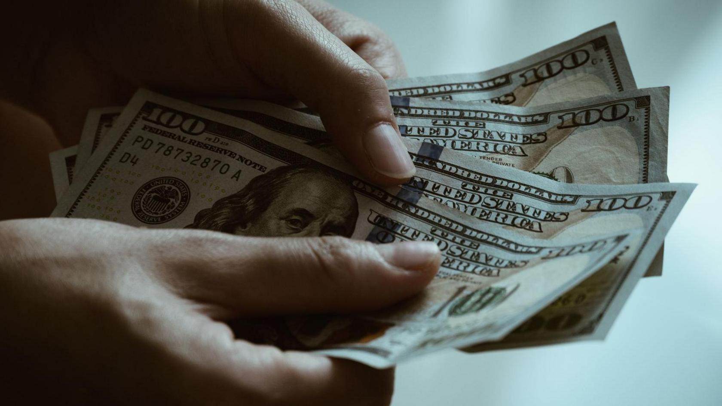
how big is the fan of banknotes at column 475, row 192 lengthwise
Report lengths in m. 0.165 m
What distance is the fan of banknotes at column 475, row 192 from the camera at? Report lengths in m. 0.176 m
